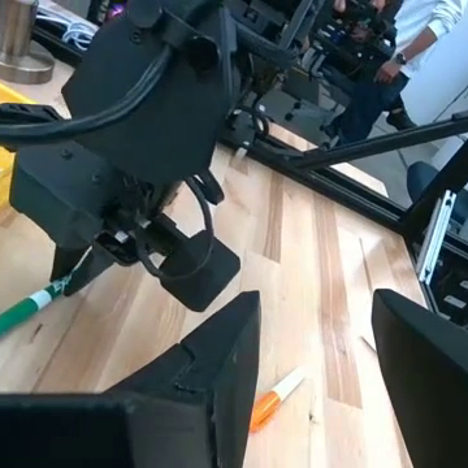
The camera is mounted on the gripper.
Prompt: To slide the orange-capped marker near x=269, y=402 until it touches the green marker near x=29, y=306, which way, left or right, must the orange-capped marker near x=269, y=402 be pushed as seen in the image?
A) right
B) left
Response: B

Prompt: If a sideways scanning beam hits the orange-capped marker near x=269, y=402 after the green marker near x=29, y=306, is it travelling toward the left or right?
A) left
B) right
Response: B

